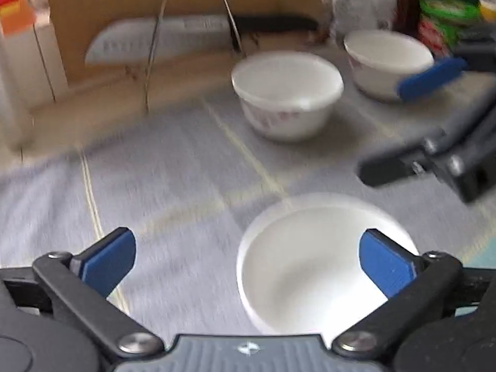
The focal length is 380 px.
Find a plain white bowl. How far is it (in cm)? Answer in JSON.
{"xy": [290, 93], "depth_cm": 41.8}
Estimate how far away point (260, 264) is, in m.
0.230
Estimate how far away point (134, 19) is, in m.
0.388
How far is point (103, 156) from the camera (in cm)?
36.3
